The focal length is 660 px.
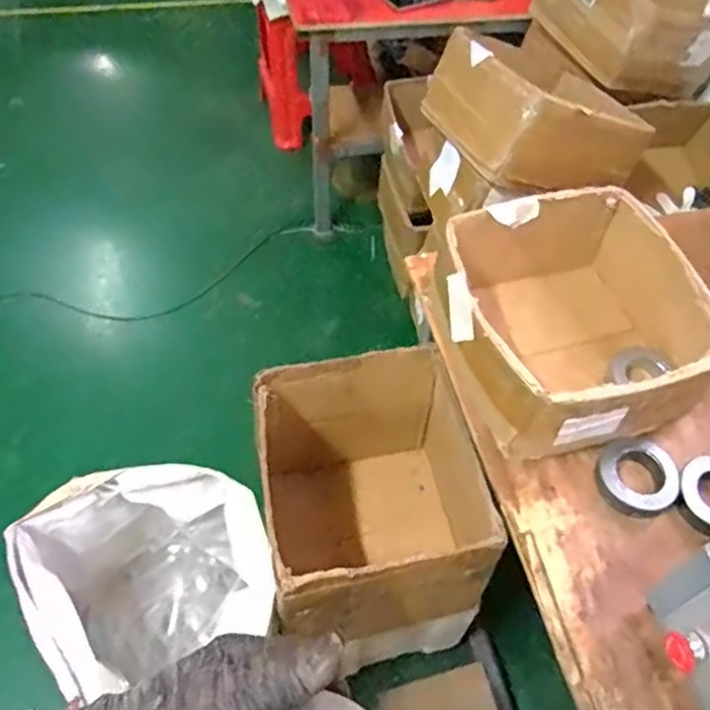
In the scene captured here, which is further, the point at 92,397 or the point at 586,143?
the point at 92,397

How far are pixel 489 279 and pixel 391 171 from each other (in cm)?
67.5

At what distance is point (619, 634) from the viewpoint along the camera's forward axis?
2.534ft

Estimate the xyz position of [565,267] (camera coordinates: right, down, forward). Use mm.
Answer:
(354, -146, 1071)

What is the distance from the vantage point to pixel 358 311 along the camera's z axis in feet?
6.36

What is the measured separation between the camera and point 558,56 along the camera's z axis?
134.3cm

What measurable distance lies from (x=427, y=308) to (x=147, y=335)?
3.149ft

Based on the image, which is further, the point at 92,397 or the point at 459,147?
the point at 92,397

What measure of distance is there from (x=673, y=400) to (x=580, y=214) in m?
0.32

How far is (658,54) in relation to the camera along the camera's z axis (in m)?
1.22

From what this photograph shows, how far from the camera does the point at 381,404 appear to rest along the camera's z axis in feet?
3.57

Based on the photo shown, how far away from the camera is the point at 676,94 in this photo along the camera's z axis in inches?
52.99

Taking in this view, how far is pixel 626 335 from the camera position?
1.01m

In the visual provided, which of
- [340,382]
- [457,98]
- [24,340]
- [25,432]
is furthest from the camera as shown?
[24,340]

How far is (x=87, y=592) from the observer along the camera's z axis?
1.12 metres

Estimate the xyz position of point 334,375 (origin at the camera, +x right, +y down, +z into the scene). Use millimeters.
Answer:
(-30, 31, 1021)

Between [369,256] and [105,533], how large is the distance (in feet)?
3.94

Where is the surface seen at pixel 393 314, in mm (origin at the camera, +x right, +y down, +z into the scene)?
(118, -122, 1936)

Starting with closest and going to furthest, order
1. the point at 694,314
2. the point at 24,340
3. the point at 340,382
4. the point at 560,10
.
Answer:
1. the point at 694,314
2. the point at 340,382
3. the point at 560,10
4. the point at 24,340

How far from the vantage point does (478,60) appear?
1119 mm

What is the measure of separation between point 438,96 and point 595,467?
73.4 cm

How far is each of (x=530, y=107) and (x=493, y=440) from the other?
0.54 metres

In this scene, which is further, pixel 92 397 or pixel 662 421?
pixel 92 397
